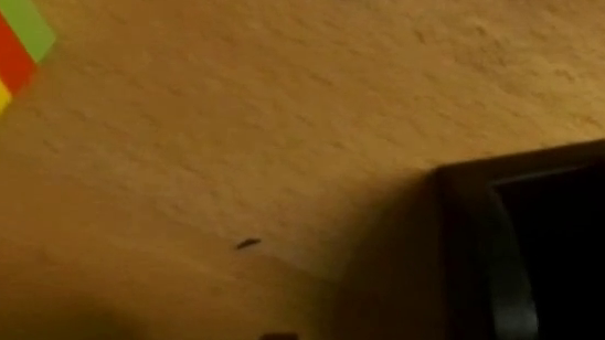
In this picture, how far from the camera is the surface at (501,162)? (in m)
0.174 m

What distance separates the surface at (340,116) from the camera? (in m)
0.171 m

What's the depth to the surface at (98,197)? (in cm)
17.4 cm

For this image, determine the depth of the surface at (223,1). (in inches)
6.3 in

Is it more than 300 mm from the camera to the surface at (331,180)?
No

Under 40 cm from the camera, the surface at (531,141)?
Yes

